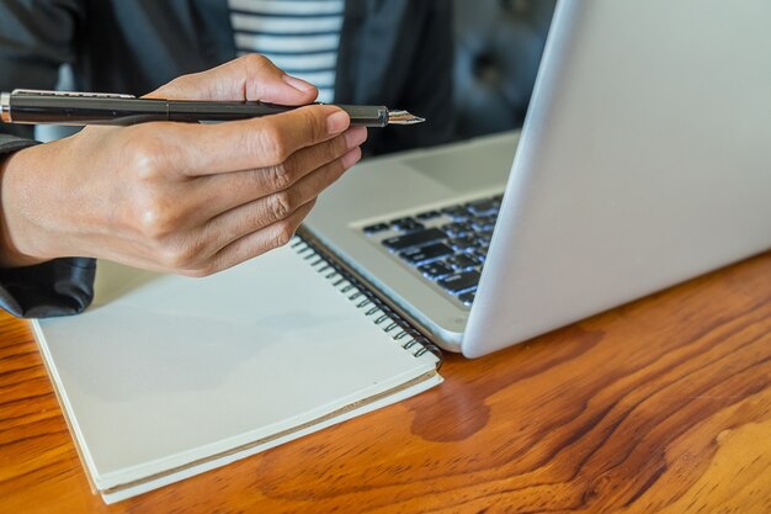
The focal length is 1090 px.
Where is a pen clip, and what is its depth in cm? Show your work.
Pixel: (72, 94)
Edge pixels: (12, 91), (134, 96)
Span in the image = sqrt((134 - 12)**2 + (96 - 91)**2) = 122 px
Physical span ~ 4.3 cm
Distance from the camera = focal length * physical span / span in the image = 1090 * 4.3 / 122 = 38.4 cm
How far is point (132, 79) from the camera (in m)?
0.71
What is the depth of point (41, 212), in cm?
42.7
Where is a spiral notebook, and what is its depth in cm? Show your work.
Pixel: (222, 364)
Edge pixels: (59, 393), (414, 330)
Span in the image = sqrt((414 - 59)**2 + (393 - 330)**2) = 361 px
Physical span ~ 14.6 cm
Distance from the camera = focal length * physical span / span in the image = 1090 * 14.6 / 361 = 44.1 cm
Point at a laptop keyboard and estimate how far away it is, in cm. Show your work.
Pixel: (442, 243)
Edge pixels: (365, 234), (489, 244)
Span in the image = sqrt((489 - 365)**2 + (244 - 234)**2) = 124 px
Physical span ~ 6.2 cm
Distance from the camera = focal length * physical span / span in the image = 1090 * 6.2 / 124 = 54.5 cm
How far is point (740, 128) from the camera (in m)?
0.47
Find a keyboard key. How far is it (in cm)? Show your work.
Pixel: (413, 239)
Edge pixels: (383, 245), (446, 234)
Span in the image = sqrt((446 - 383)**2 + (245 - 234)**2) = 64 px
Physical span ~ 3.2 cm
Distance from the camera = focal length * physical span / span in the image = 1090 * 3.2 / 64 = 54.5 cm
